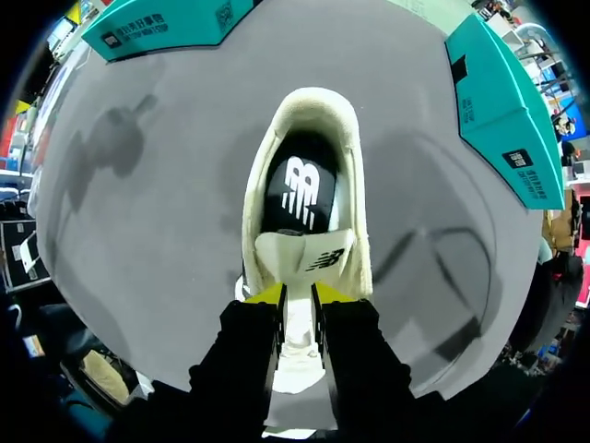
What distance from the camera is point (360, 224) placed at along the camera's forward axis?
4.39 inches

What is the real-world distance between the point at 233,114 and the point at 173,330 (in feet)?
0.97

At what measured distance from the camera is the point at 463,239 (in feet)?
0.71

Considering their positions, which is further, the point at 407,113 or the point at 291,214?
the point at 407,113

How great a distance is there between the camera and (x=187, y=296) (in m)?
0.20

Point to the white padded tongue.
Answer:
[304,254]

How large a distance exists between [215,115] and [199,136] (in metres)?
0.03

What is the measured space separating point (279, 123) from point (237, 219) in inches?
4.93

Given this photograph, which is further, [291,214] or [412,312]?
[412,312]

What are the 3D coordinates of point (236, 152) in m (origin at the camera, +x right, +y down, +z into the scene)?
(-0.069, -0.066, 0.201)

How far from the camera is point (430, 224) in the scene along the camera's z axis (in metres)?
0.21

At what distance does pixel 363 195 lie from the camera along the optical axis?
0.391ft

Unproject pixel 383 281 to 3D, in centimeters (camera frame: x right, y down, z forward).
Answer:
(10.1, 8.3, 20.9)

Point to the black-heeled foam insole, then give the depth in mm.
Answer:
(300, 190), 163 mm

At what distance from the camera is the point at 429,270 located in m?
0.21

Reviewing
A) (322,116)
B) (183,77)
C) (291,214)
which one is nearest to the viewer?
(322,116)

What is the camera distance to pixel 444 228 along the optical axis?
0.21 meters

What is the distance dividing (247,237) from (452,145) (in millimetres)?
304

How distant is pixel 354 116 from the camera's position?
0.09 metres
